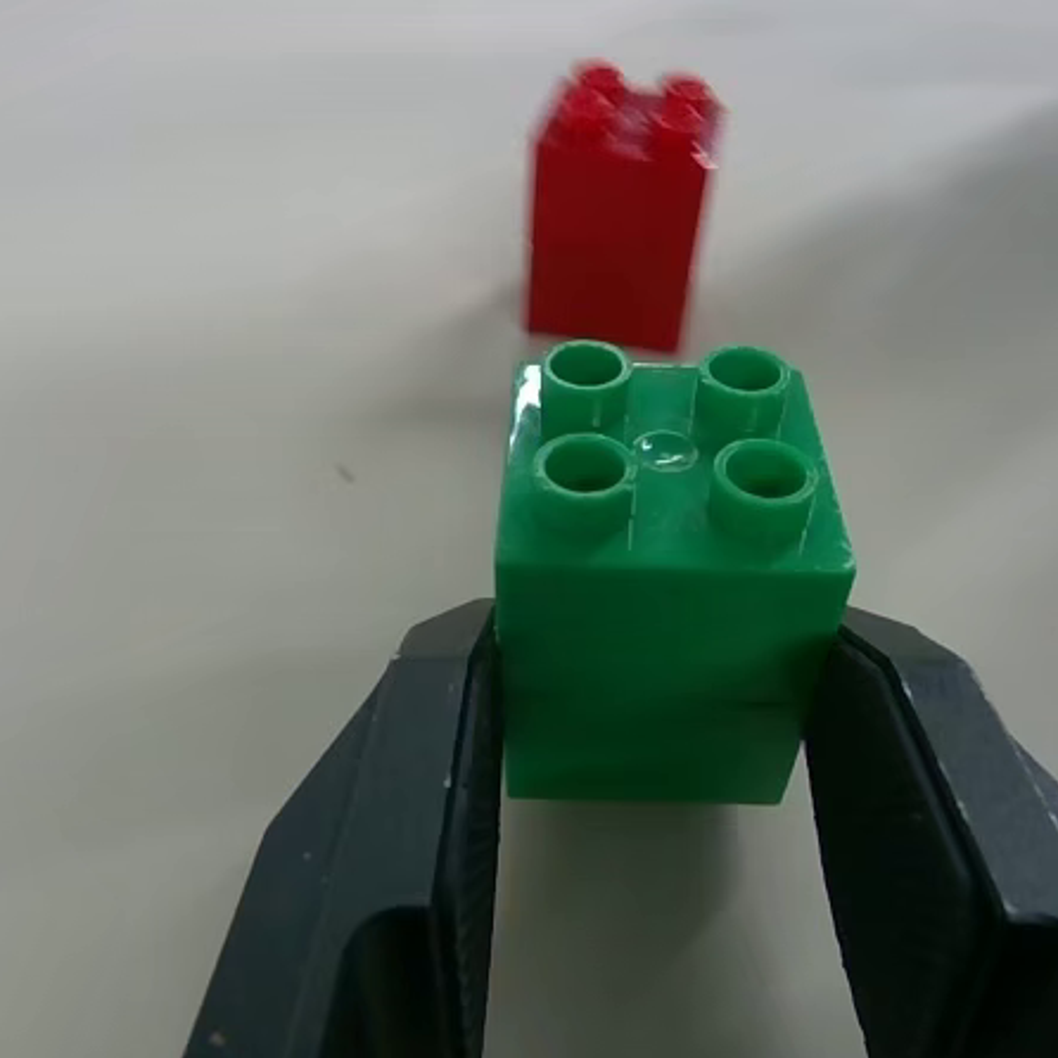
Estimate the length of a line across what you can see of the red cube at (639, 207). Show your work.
Real span ≈ 3.1 cm
Edges: (532, 192), (698, 216)
Span in pixels = √((698 − 532)² + (216 − 192)²) = 168 px
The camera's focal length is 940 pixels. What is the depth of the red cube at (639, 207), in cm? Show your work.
Distance = focal length × real span / span in pixels = 940 × 3.1 / 168 = 17.3 cm
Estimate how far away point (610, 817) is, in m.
0.101
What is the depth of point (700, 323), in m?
0.197
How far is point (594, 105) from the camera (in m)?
0.170
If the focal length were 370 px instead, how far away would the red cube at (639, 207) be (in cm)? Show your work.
Distance = focal length × real span / span in pixels = 370 × 3.1 / 168 = 6.8 cm
